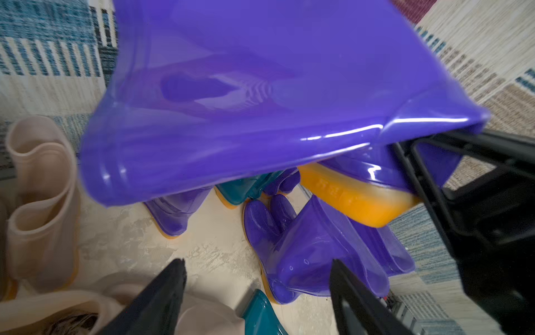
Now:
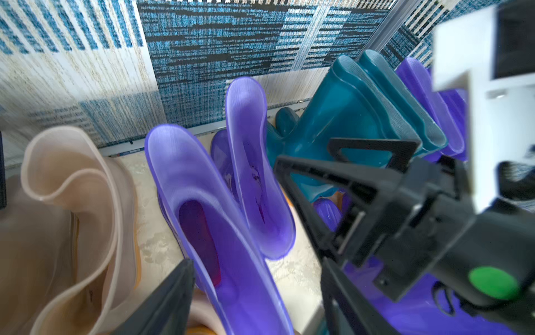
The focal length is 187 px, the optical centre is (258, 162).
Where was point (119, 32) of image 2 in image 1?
[80, 66]
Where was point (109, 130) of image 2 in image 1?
hidden
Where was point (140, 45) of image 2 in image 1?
[97, 76]
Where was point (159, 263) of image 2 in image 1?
[99, 260]
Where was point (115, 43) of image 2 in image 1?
[76, 73]
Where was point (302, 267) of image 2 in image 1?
[235, 257]
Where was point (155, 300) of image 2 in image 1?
on the gripper
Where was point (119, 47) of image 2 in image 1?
[79, 76]
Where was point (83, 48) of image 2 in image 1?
[47, 75]
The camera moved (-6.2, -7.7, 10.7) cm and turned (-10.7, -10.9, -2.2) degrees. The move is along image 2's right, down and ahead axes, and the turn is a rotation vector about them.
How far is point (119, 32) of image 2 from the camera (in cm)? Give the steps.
Match in image 1: (80, 66)
Lens distortion: small, but non-square pixels can throw off triangulation
Depth ≈ 25.6 cm
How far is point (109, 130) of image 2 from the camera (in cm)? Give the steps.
Match in image 1: hidden, so can't triangulate
Depth ≈ 37.6 cm
